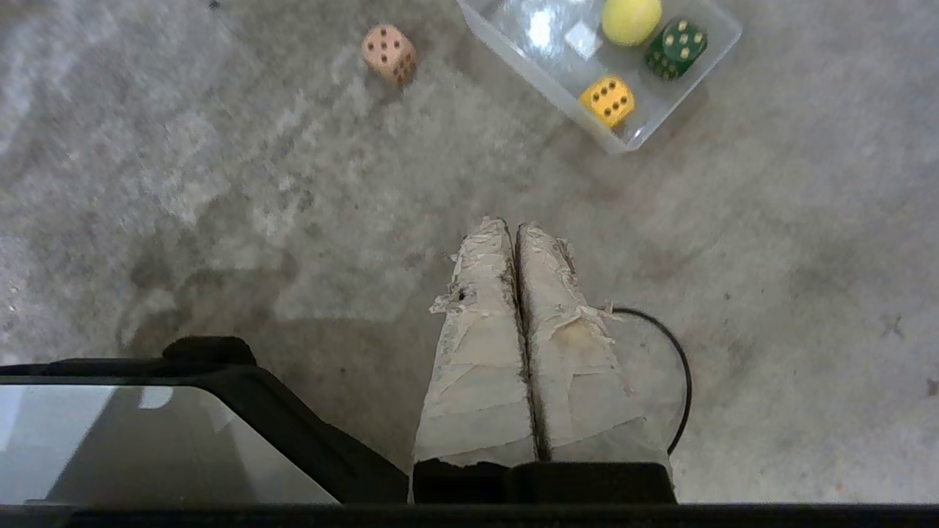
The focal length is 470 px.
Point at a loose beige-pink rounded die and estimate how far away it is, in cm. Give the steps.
Pixel: (389, 51)
Opposite edges: (366, 34), (413, 71)
Size in pixels = √((413 - 366)² + (71 - 34)²) = 60 px
True size ≈ 6.7 cm
Depth = focal length · true size / size in pixels = 470 · 6.7 / 60 = 52.5 cm
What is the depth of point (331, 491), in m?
0.356
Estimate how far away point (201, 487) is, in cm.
34.7
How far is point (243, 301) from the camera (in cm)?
60.2
